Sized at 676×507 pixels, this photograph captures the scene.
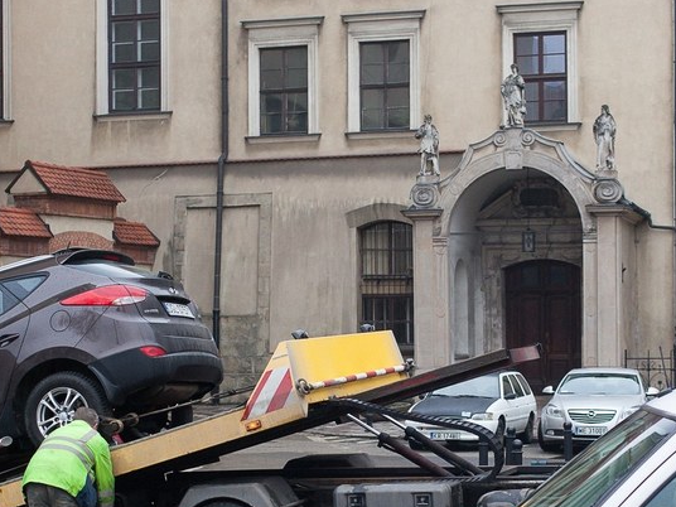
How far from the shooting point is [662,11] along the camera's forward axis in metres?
32.0

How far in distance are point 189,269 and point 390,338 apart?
24.4 meters

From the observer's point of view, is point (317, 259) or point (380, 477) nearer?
point (380, 477)

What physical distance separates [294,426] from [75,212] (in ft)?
68.7

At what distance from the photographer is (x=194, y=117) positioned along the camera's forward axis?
115 feet

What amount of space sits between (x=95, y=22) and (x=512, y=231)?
434 inches

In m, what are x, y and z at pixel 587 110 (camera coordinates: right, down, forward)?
(5.39, -3.10, 32.53)

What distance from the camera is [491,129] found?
33.0m

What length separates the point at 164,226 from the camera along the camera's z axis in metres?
35.2

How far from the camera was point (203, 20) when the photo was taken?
35.1 m

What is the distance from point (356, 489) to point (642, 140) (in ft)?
75.7

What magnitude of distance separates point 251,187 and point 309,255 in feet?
6.84

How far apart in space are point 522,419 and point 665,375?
732 centimetres

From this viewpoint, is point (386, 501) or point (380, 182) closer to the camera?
point (386, 501)

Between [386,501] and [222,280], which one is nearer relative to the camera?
[386,501]

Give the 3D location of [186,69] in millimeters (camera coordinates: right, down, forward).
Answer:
(-3496, -4233, 35192)

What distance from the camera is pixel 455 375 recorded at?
33.8 feet

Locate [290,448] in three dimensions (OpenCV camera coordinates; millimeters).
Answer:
(-750, 3104, 24090)

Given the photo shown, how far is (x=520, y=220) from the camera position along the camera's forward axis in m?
33.0

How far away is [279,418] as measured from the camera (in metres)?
10.1

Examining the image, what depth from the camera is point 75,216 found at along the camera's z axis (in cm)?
3060
